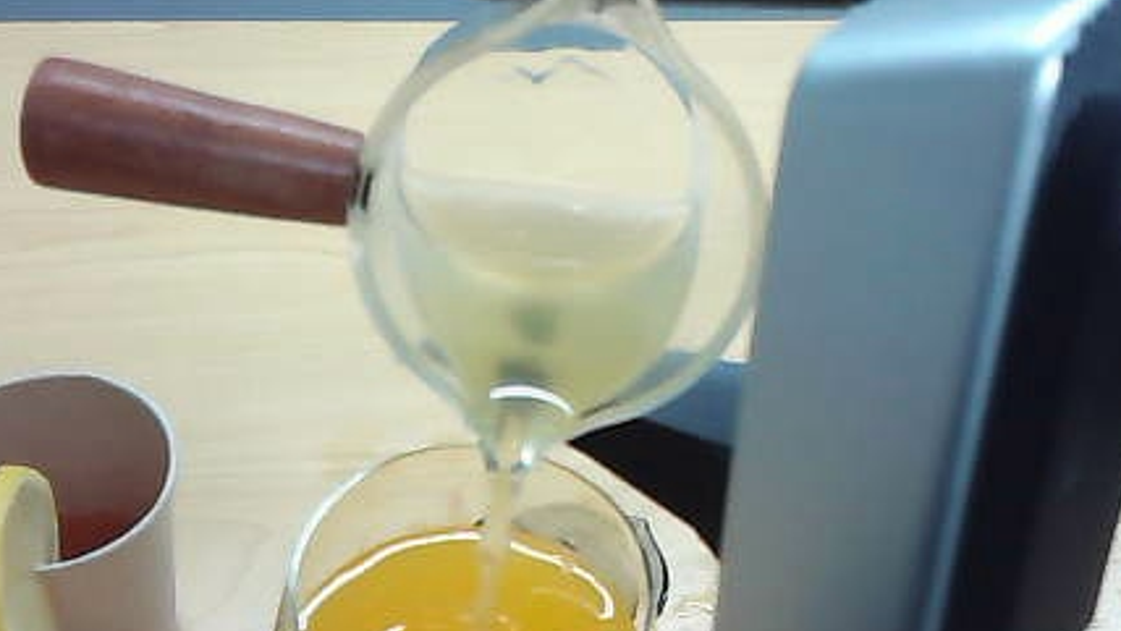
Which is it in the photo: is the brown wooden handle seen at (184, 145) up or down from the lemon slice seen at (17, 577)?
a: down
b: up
b
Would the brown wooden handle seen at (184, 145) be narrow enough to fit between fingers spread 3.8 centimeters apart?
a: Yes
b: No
a
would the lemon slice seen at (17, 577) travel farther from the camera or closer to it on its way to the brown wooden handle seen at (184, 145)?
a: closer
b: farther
a
